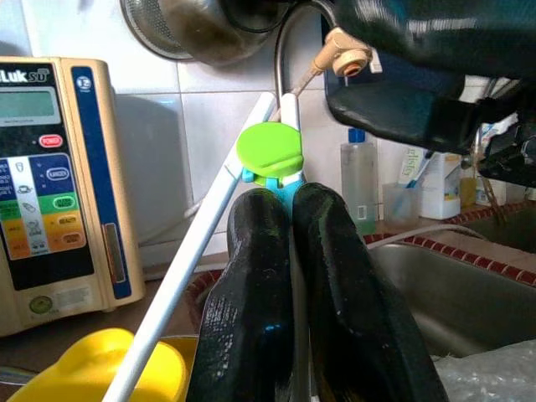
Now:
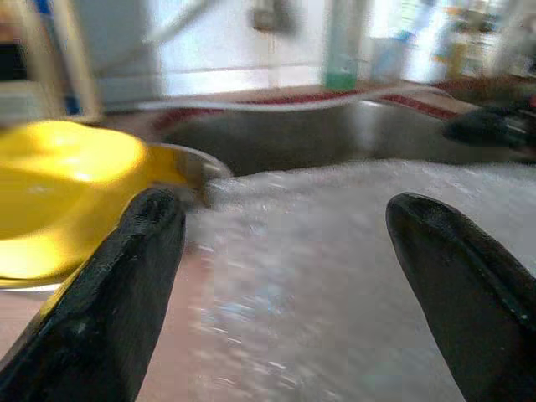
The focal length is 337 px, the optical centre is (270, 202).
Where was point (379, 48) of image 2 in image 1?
[392, 193]
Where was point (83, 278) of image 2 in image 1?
on the gripper
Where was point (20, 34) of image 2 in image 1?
[88, 240]
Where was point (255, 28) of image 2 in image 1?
hidden
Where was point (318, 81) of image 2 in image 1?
hidden
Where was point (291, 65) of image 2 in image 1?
hidden
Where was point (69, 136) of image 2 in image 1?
[121, 343]
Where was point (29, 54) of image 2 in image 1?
[92, 254]
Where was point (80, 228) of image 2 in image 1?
out of view
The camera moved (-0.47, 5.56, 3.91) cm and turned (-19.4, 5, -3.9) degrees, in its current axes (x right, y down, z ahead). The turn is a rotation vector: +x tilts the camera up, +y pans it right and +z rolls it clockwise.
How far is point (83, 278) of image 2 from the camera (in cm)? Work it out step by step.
In image 1: it moves with the camera, so can't triangulate
Depth by eye ≈ 6.1 cm
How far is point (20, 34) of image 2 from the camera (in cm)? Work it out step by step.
In image 1: (88, 240)
Lens distortion: small
Without the rotation = (88, 240) rotated by (19.4, -5, 3.9) degrees = (44, 109)
Parallax in y = 109 - 34 = 75 px
Pixels from centre = 109 - 202 = -93 px
Depth = (focal length · move down - pixels from centre · move ahead) / parallax = (337 · 5.56 - (-93) · 3.91) / 75 = (1873.72 - (-363.63)) / 75 = 2237.35 / 75 = 29.8 cm
